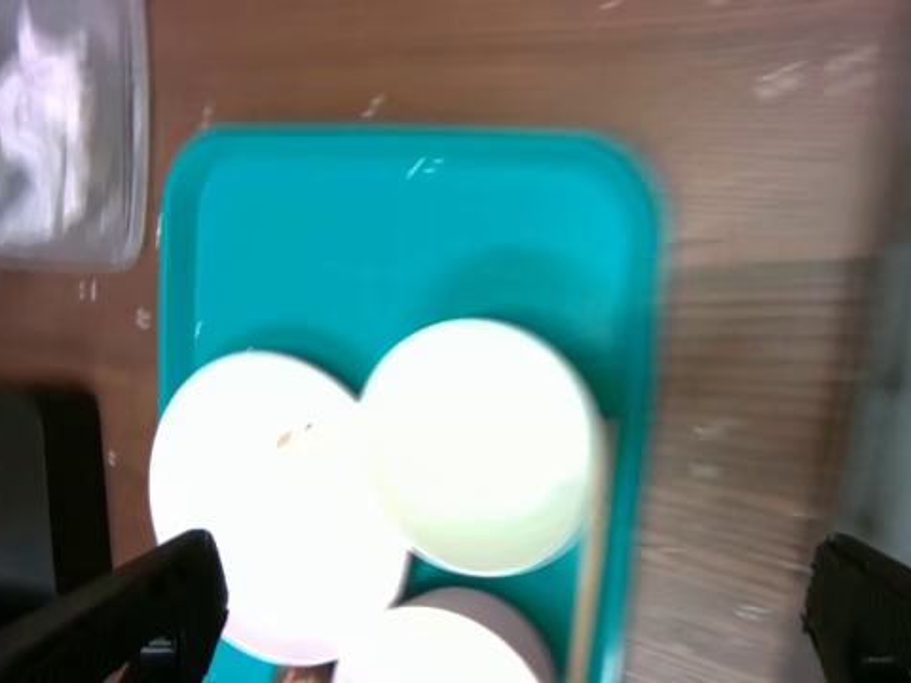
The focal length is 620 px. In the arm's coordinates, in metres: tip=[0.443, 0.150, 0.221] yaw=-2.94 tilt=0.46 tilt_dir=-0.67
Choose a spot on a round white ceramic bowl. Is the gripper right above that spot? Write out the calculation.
Round white ceramic bowl: at (484, 427)
Where the gripper would land: (652, 374)
Gap right in the image ≈ -0.070 m
Gap up in the image ≈ -0.021 m
Image right, in the arm's axes = (cos(yaw), sin(yaw)) = (cos(-2.94), sin(-2.94)) = (-0.980, -0.200)
Image up, in the arm's axes = (-sin(yaw), cos(yaw)) = (0.200, -0.980)
Move = gap right × image right + gap up × image up = -0.070 × (-0.980, -0.200) + (-0.021) × (0.200, -0.980) = (0.064, 0.035) m
Goal = tip + move = (0.443, 0.150) + (0.064, 0.035) = (0.507, 0.185) m
Length of the move = √(0.064² + 0.035²) = 0.073 m
Lined up (within 0.02 m)? 0.073 ≥ 0.02, so no
